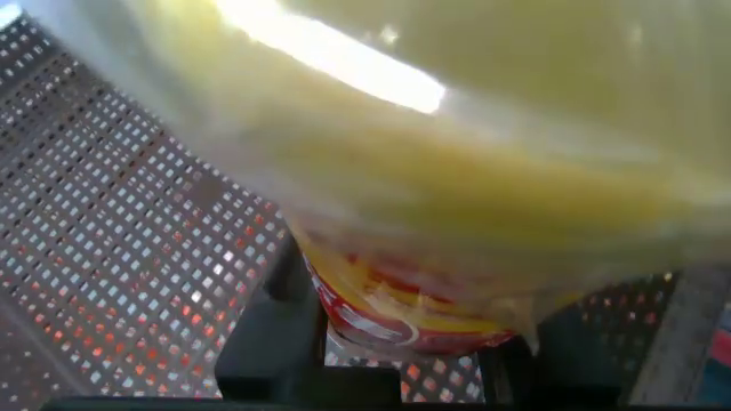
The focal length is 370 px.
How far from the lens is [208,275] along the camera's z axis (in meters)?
0.247

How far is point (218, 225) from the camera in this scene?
26.0 centimetres

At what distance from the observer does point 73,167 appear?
286mm

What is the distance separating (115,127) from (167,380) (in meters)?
0.200

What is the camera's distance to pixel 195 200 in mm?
267

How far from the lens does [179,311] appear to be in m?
0.240

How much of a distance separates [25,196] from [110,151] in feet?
0.226

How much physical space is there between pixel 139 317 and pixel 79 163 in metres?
0.136

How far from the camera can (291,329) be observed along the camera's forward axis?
7.3 cm

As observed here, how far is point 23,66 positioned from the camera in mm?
316

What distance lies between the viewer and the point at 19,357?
237 mm

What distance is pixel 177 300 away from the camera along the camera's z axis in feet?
0.798

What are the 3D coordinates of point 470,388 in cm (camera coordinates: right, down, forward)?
(6.0, 10.2, 21.2)

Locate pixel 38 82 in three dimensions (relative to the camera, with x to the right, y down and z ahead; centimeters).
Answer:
(-27.9, -10.9, 31.6)

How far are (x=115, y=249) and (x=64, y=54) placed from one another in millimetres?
202

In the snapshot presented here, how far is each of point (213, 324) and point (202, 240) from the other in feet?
0.189

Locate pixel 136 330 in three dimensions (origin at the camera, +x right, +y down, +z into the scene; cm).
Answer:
(-14.7, 7.7, 23.8)

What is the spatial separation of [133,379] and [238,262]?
9.3cm
